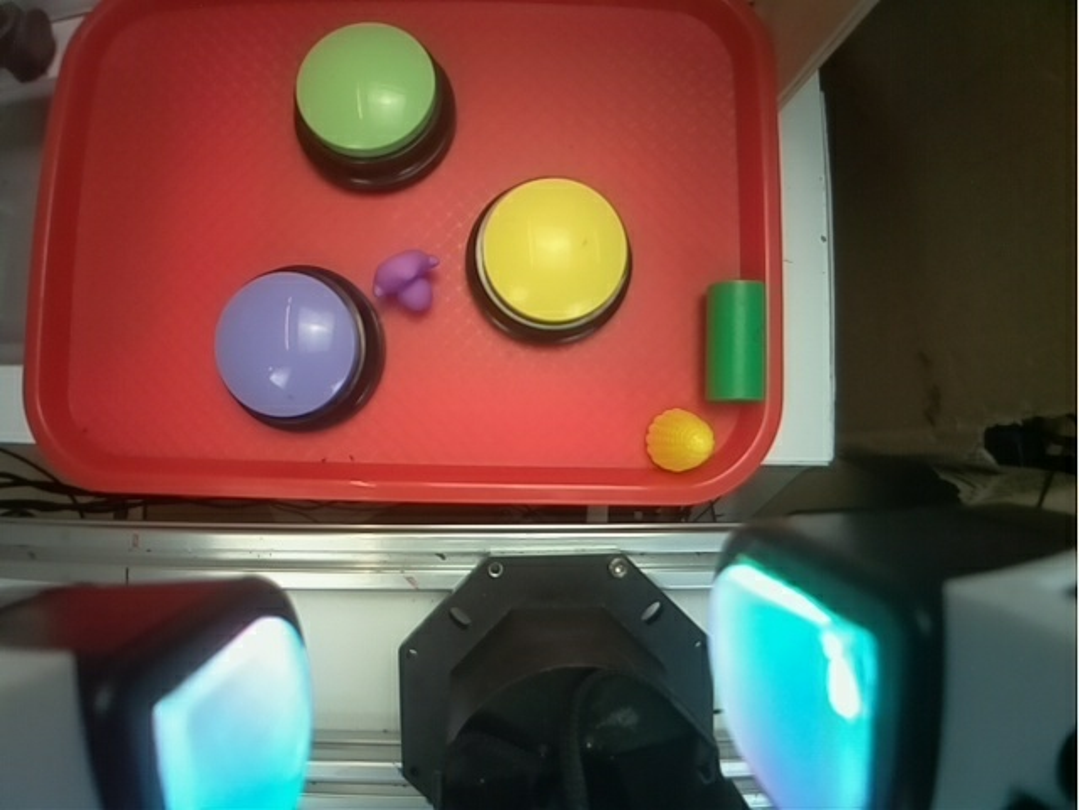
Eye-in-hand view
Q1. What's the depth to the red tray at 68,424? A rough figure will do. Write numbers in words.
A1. Eleven inches.

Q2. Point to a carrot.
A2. Not in the image.

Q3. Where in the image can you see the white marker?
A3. No white marker in view.

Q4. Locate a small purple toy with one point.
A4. 408,280

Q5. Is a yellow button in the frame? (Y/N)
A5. Y.

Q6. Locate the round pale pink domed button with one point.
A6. No round pale pink domed button visible.

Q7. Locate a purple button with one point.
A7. 297,348

